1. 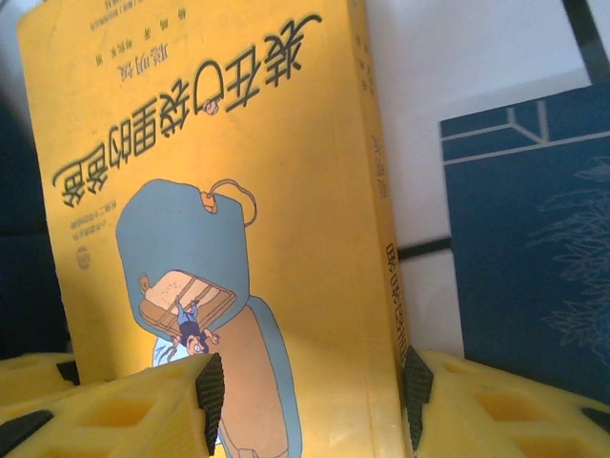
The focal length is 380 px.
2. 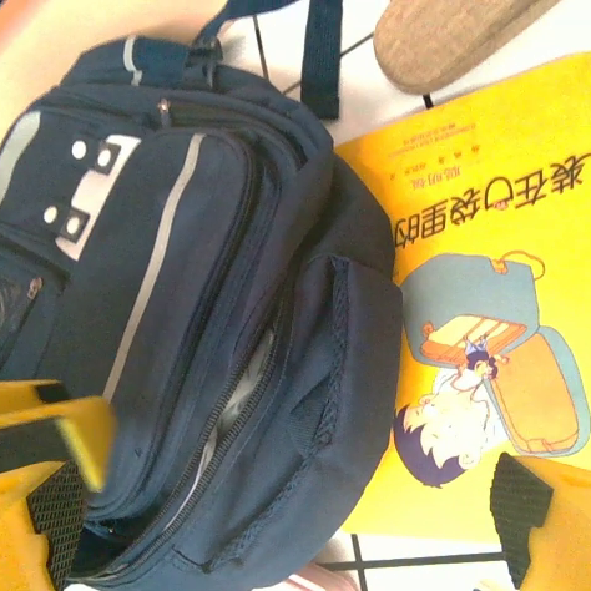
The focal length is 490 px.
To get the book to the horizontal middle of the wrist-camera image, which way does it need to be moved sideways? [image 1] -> right
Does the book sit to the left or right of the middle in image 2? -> right
